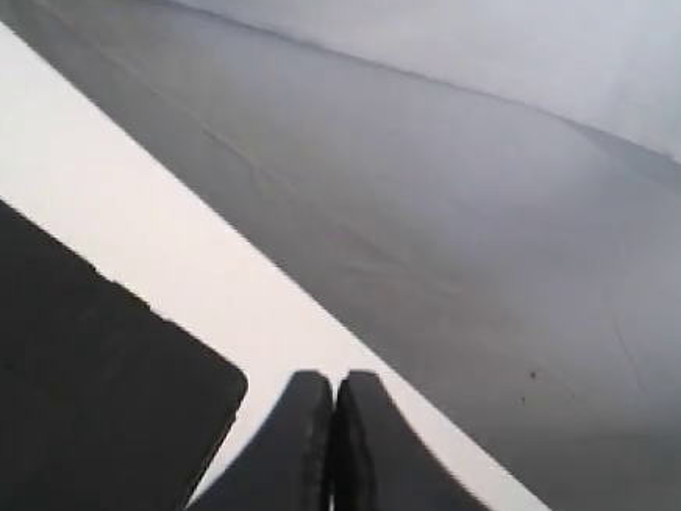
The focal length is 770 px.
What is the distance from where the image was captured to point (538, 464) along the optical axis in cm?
97.6

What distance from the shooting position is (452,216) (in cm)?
87.0

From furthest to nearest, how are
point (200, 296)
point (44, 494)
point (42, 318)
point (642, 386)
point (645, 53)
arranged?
point (642, 386), point (645, 53), point (200, 296), point (42, 318), point (44, 494)

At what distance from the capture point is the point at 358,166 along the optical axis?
89.0 cm

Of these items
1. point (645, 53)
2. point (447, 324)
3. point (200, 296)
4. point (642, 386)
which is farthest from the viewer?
point (447, 324)

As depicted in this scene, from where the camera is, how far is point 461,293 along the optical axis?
2.987 ft

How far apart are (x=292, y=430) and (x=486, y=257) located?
0.799m

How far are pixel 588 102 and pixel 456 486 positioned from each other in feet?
2.395

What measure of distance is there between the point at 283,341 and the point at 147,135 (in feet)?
1.747

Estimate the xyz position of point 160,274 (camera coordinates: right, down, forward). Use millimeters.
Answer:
(-130, 13, 551)

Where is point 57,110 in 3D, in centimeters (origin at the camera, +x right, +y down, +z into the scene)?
(-22.4, -11.5, 60.4)

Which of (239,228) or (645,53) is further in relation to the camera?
(239,228)

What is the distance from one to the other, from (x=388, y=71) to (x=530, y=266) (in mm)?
266

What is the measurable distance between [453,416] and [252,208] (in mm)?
373

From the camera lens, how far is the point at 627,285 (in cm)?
82.6

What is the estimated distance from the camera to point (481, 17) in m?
0.760

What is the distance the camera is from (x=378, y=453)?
0.089m

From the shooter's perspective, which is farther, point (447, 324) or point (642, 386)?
point (447, 324)

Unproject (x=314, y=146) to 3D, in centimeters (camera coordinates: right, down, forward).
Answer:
(-3.0, -12.9, 90.2)

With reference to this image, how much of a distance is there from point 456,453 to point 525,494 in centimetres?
6.4

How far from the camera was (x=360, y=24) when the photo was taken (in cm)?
81.2

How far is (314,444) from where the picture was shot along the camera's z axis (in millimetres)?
92

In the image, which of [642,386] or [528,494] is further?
[642,386]
